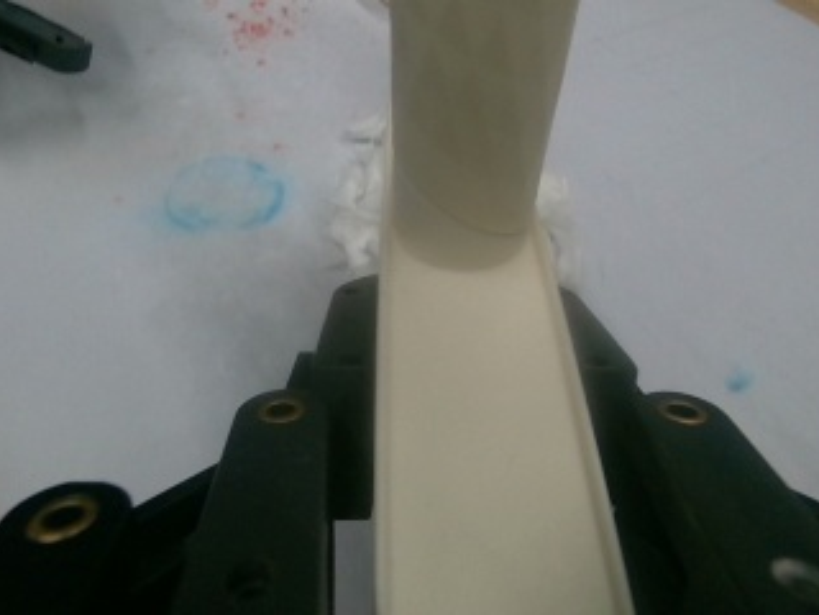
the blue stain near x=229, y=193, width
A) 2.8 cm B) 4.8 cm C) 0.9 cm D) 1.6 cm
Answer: B) 4.8 cm
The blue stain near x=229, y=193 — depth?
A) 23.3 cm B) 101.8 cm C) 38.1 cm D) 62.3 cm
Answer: A) 23.3 cm
